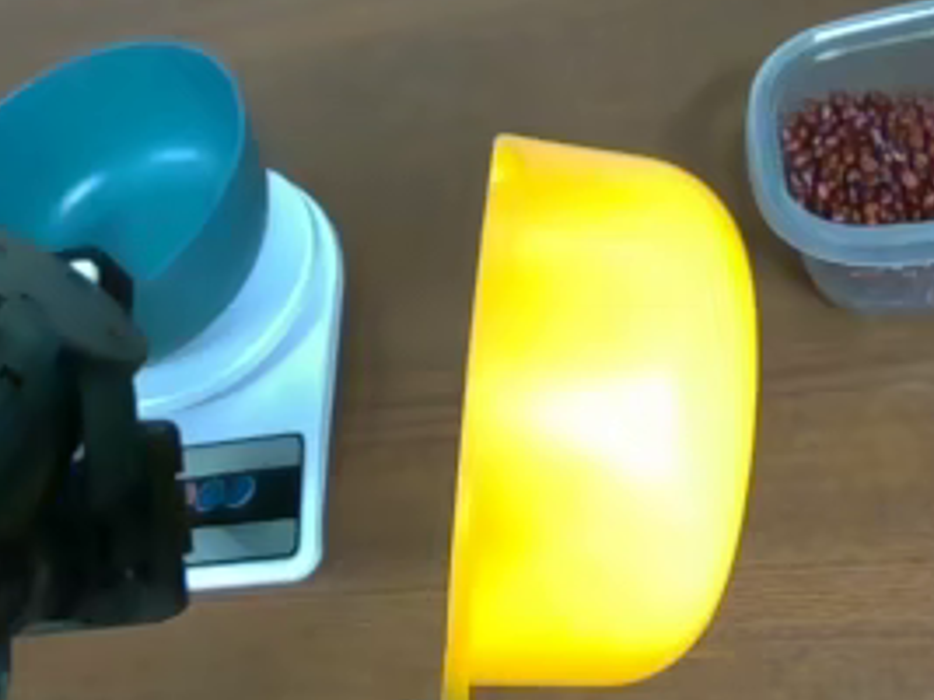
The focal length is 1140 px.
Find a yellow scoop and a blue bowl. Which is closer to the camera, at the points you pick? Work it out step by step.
Yellow scoop: pixel (610, 344), depth ≈ 10.4 cm
Blue bowl: pixel (106, 162), depth ≈ 57.6 cm
Comparison: 10.4 < 57.6
Closer: yellow scoop
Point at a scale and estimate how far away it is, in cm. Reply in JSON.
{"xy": [239, 386], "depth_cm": 51.4}
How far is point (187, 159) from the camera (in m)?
0.568
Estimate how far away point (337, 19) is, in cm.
67.7
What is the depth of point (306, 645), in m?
0.464
